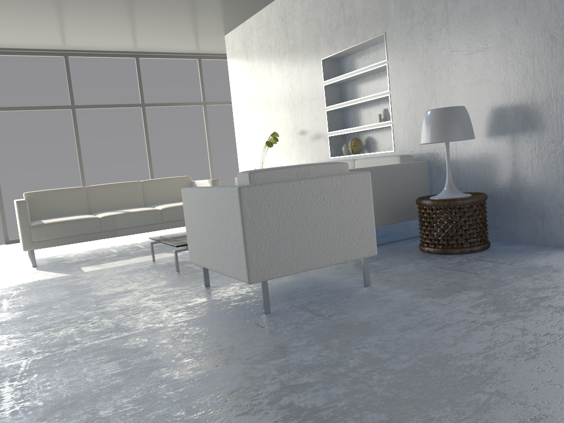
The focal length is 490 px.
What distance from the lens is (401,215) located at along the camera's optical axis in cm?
366

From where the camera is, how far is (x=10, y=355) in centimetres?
202

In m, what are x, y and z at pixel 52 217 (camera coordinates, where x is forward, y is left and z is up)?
(4.85, 2.28, -0.06)

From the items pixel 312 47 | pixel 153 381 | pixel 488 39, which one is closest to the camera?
pixel 153 381

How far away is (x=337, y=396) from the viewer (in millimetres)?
1387

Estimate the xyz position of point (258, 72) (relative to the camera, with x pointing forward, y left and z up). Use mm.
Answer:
(6008, 295, 1711)

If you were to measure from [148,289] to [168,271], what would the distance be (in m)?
0.51

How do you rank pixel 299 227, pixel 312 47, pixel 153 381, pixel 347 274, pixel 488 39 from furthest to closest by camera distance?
1. pixel 312 47
2. pixel 488 39
3. pixel 347 274
4. pixel 299 227
5. pixel 153 381

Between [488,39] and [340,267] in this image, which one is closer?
[340,267]

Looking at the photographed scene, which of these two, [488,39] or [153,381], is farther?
[488,39]

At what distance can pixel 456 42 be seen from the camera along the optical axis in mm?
3452

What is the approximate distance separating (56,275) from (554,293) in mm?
3365

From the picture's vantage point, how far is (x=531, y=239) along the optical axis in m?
3.16

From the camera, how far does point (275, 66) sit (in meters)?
5.64

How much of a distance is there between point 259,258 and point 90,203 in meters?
3.41

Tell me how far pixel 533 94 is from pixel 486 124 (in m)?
0.38

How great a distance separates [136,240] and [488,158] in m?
3.70

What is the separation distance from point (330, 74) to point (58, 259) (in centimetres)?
318

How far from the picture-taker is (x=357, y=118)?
4.82m

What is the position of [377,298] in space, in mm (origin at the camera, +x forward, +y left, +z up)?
(2308, -452, -410)

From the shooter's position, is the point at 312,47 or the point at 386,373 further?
the point at 312,47

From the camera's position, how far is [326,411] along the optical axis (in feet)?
4.31

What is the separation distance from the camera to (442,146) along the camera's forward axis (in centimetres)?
368
